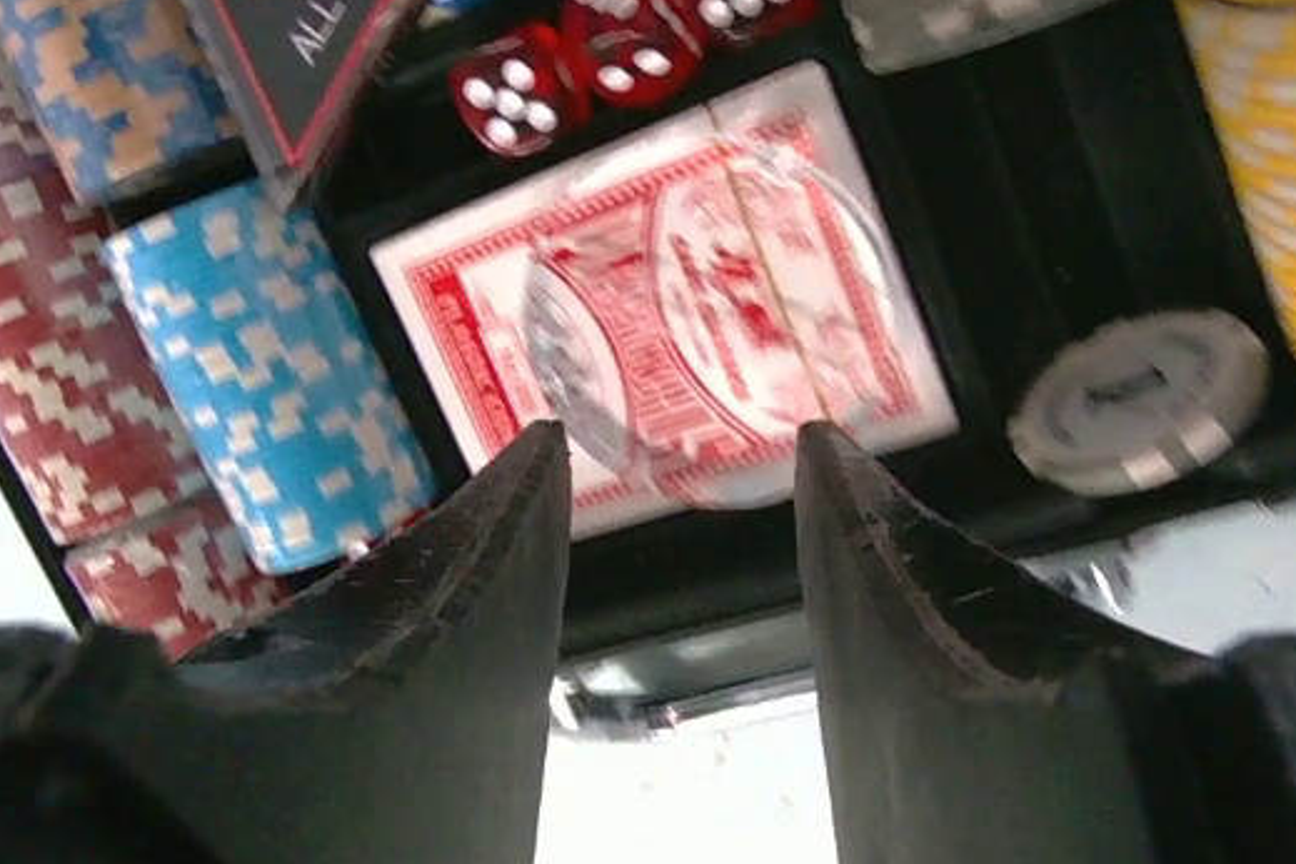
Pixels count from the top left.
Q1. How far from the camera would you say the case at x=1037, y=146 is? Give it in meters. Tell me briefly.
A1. From the lens, the case at x=1037, y=146 is about 0.179 meters away.

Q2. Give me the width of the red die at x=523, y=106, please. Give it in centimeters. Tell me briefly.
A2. The width of the red die at x=523, y=106 is 2.0 centimeters.

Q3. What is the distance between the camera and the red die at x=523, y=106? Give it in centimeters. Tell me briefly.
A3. The camera sees the red die at x=523, y=106 at a depth of 18.0 centimeters.

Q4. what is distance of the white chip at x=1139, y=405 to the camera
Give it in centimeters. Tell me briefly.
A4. The distance between the lens and the white chip at x=1139, y=405 is 16.3 centimeters.

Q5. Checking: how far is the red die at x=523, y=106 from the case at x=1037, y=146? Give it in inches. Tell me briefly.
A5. Going straight from the red die at x=523, y=106 to the case at x=1037, y=146 covers 3.4 inches.

